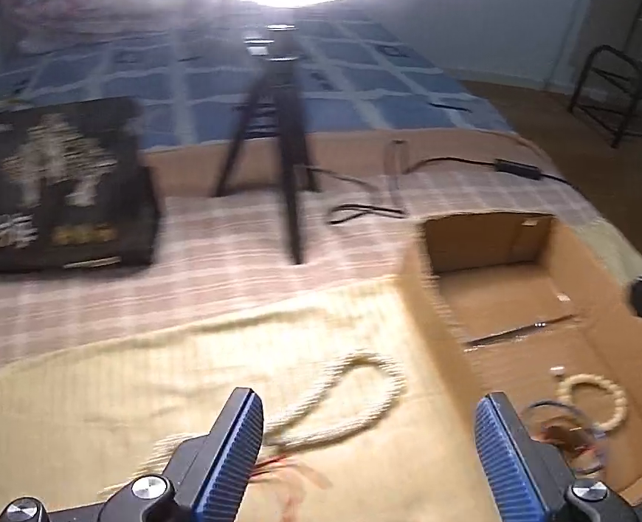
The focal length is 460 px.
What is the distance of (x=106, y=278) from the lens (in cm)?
36.6

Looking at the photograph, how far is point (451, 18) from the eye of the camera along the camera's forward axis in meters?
1.659

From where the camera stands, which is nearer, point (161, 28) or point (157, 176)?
point (157, 176)

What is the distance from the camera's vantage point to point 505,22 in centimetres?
171.2

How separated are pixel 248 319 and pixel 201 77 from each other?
0.571m

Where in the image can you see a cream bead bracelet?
(619,403)

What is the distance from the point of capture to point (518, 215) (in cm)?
38.9

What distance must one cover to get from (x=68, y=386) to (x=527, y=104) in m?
2.023

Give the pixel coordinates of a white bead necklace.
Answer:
[364,408]

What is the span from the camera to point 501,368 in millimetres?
332

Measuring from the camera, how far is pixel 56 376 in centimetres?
29.0

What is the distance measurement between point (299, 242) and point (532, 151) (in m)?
0.452

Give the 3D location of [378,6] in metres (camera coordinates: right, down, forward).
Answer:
(0.199, -0.990, 1.559)

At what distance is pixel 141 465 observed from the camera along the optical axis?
25.5cm

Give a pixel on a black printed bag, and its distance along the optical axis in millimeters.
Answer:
(40, 194), 320 millimeters

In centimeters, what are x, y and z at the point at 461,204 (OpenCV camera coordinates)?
(16.0, -6.6, 50.2)

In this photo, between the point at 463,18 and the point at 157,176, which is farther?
the point at 463,18

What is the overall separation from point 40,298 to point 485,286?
398 mm

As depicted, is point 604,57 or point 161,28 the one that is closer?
point 161,28

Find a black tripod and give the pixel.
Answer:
[283,142]

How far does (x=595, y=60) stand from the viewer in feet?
5.651
